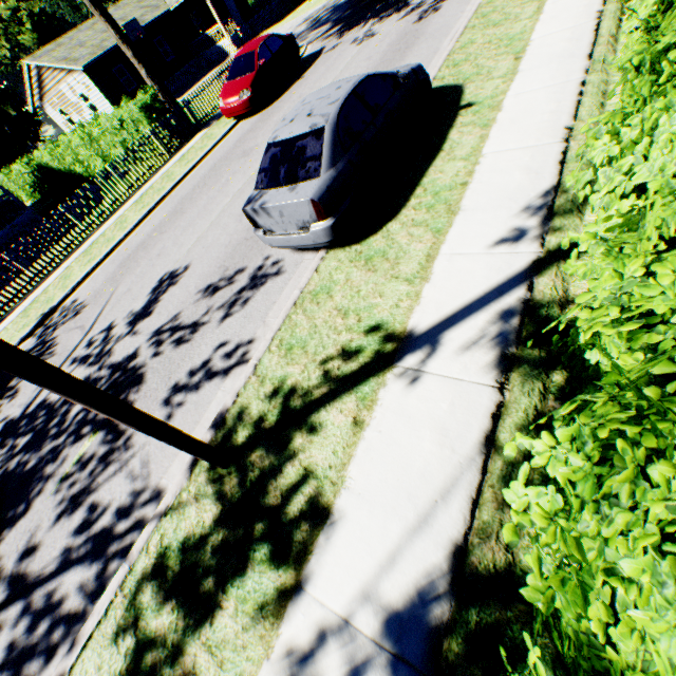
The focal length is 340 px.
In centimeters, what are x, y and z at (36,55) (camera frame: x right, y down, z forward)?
(-2341, -2193, 2623)

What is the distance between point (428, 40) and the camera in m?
10.1

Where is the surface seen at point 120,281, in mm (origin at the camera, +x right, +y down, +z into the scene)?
(-5840, -1520, 9094)

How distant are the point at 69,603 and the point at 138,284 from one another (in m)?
6.59

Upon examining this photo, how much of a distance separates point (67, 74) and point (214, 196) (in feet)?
94.0

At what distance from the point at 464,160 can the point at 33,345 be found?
1124cm

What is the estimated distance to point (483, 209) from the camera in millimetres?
4656

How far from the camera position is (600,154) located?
72.1 inches

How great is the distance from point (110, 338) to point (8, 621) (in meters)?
4.82

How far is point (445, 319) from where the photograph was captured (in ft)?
12.7

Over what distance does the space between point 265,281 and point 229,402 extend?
2.47 m

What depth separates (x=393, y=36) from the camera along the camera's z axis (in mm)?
11828

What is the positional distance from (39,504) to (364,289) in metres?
5.85

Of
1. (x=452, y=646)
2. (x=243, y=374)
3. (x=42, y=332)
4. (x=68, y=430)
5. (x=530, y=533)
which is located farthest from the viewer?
(x=42, y=332)

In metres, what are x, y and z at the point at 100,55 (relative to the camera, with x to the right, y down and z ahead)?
(-17.33, -20.65, 24.70)

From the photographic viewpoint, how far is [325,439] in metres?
3.59

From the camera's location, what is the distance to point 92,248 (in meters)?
11.8

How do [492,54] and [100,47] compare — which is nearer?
[492,54]

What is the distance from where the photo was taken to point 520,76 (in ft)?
20.8

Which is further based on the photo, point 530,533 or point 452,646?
point 530,533

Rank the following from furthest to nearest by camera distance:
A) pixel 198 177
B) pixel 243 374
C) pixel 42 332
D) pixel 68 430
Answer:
pixel 198 177 > pixel 42 332 > pixel 68 430 > pixel 243 374

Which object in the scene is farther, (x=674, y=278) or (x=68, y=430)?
(x=68, y=430)

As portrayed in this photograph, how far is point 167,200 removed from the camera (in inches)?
465
